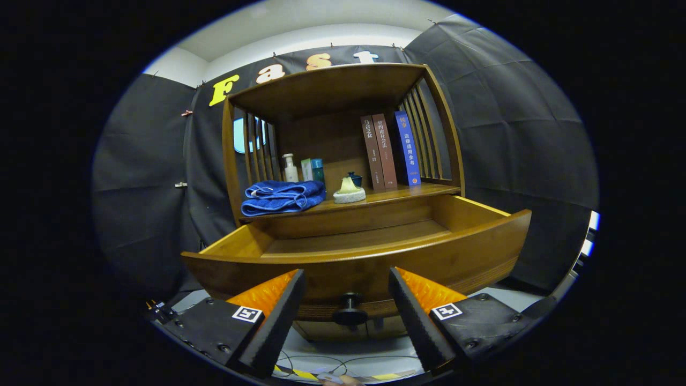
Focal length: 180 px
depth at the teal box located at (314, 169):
571 mm.
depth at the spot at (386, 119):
635 mm.
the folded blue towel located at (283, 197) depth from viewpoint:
358 mm.
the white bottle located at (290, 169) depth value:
574 mm.
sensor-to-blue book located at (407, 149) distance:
481 mm.
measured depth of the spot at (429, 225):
435 mm.
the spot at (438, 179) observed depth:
445 mm.
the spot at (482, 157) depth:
677 mm.
